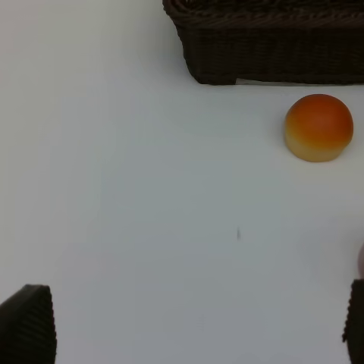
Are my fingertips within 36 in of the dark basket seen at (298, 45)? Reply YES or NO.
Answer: YES
